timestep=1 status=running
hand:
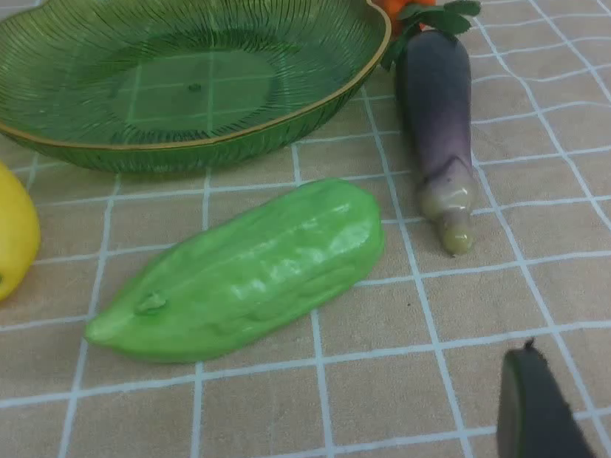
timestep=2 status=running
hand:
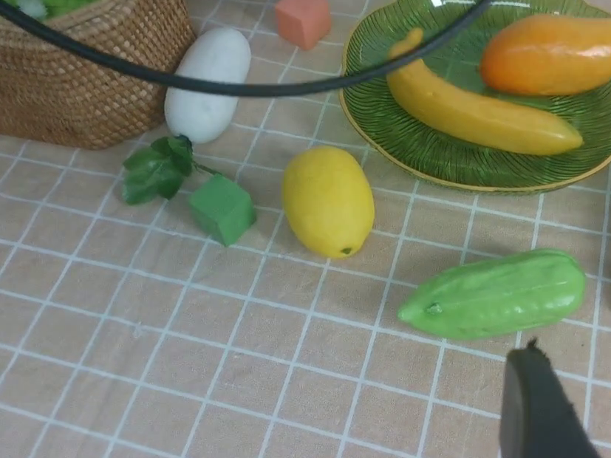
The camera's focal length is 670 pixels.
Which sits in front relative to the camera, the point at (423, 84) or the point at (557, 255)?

The point at (557, 255), I think.

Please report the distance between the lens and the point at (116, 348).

About 48.5 centimeters from the camera.

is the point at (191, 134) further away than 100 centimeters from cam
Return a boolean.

False

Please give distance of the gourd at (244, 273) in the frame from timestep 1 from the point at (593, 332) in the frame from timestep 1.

Around 14.4 centimeters.

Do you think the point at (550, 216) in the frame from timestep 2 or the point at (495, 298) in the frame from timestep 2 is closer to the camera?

The point at (495, 298) in the frame from timestep 2, by the look of it.

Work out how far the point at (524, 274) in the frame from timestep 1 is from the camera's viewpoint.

Somewhere near 29.6 centimeters.

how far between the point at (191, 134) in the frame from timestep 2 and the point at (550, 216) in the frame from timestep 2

Somewhere around 29.5 centimeters.

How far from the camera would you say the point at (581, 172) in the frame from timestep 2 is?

About 49.3 centimeters from the camera.

